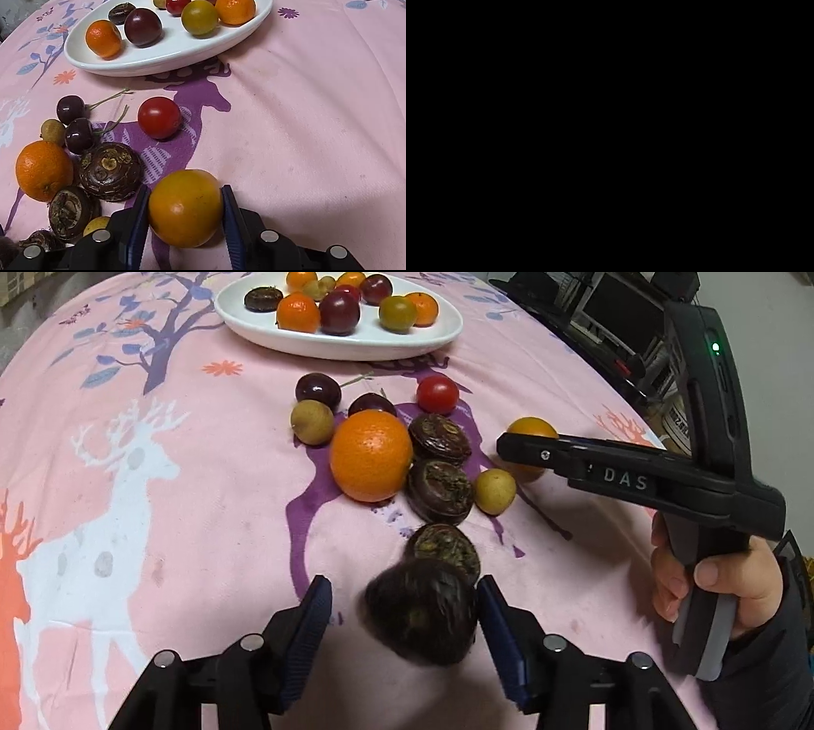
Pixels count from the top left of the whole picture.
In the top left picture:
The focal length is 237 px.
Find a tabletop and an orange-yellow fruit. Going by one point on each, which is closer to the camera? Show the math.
Tabletop: pixel (319, 109), depth ≈ 13.7 cm
Orange-yellow fruit: pixel (185, 208), depth ≈ 9.7 cm
Comparison: 9.7 < 13.7
Closer: orange-yellow fruit
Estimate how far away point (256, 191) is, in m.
0.13
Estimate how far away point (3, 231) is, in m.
0.15
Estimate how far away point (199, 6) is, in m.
0.21
